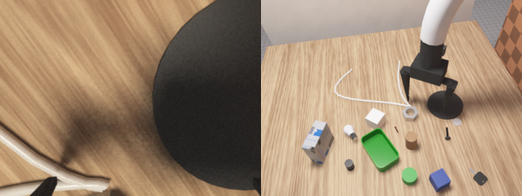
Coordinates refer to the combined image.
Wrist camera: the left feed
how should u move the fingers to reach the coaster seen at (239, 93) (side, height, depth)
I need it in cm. right 4.0, up 4.1, forward 0.8
